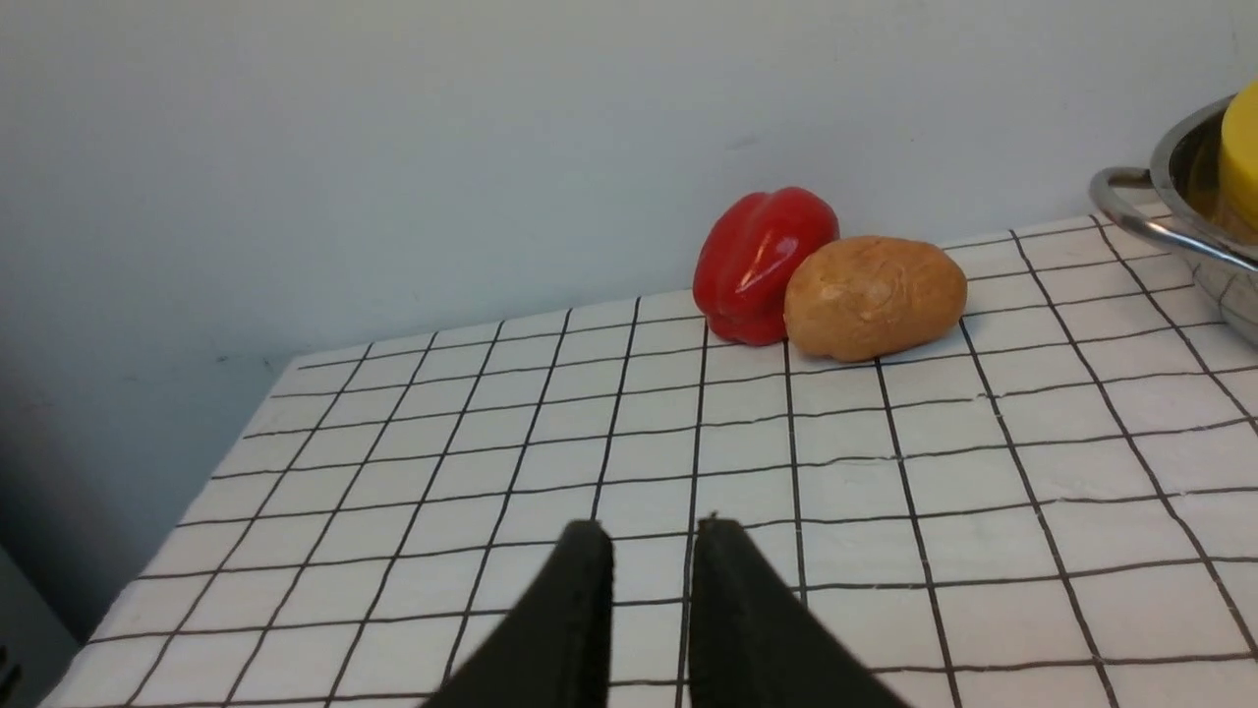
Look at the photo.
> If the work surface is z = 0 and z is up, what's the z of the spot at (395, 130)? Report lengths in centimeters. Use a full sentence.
Measured up from the work surface, the spot at (395, 130) is at 14.5 cm.
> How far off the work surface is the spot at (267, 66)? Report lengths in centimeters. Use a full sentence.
Relative to the work surface, the height of the spot at (267, 66) is 19.5 cm.
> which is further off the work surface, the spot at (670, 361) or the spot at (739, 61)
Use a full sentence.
Of the spot at (670, 361) and the spot at (739, 61), the spot at (739, 61) is higher.
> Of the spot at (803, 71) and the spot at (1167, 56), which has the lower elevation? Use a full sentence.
Of the spot at (803, 71) and the spot at (1167, 56), the spot at (1167, 56) is lower.
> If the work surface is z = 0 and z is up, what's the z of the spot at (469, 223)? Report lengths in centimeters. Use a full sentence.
Relative to the work surface, the height of the spot at (469, 223) is 7.8 cm.
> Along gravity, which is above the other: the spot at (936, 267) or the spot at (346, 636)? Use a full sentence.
The one that's higher is the spot at (936, 267).
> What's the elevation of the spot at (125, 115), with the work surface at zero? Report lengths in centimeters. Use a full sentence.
Relative to the work surface, the height of the spot at (125, 115) is 18.6 cm.
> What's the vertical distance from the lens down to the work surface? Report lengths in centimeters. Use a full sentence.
The camera is 26.9 cm above the work surface.
